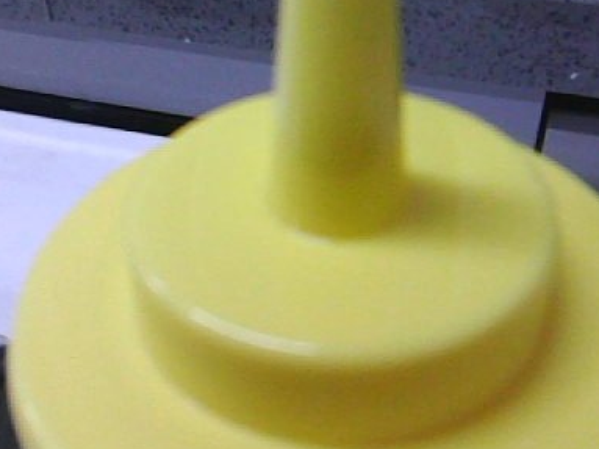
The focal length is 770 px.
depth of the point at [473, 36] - 297 mm
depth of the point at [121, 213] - 80 mm
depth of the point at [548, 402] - 61 mm
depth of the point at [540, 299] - 61 mm
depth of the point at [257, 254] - 61 mm
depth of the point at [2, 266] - 313 mm
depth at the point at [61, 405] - 63 mm
